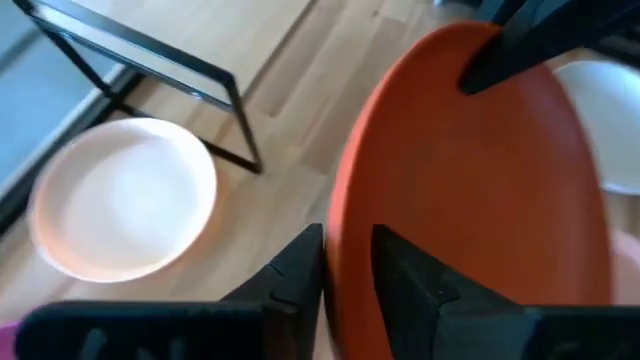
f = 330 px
approach-axis distance from the jaw tips to the off-white plate seen at x=123, y=195 = 240mm
end effector lateral offset to the off-white plate seen at x=123, y=195 = left: 236mm
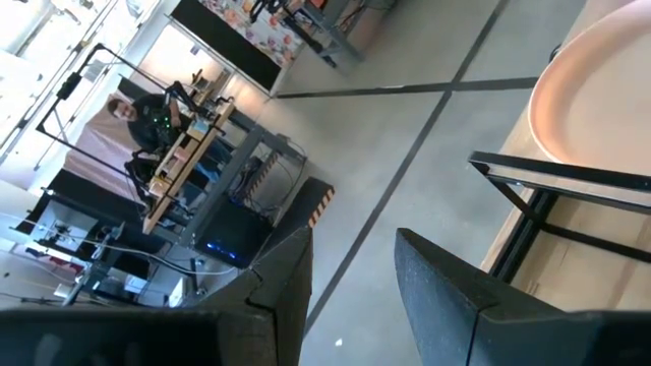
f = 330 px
approach-axis distance from the jaw tips to the off-white plate seen at x=591, y=97 = 203mm
end effector lateral offset to the off-white plate seen at x=591, y=97 = right: 223mm
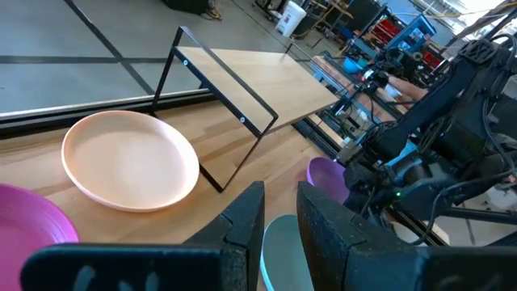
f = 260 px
approach-axis distance from the jaw tips to the magenta plate seen at x=36, y=226 = 123mm
end effector lateral offset to the magenta plate seen at x=36, y=226 = left: 238mm
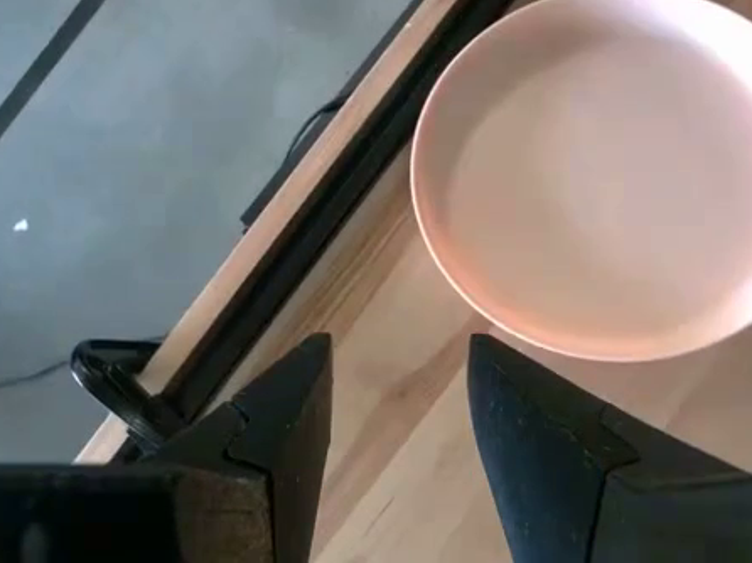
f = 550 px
approach-axis distance from the jaw tips to the off-white plate seen at x=626, y=166 = 179mm
end effector lateral offset to the off-white plate seen at x=626, y=166 = right: 125mm
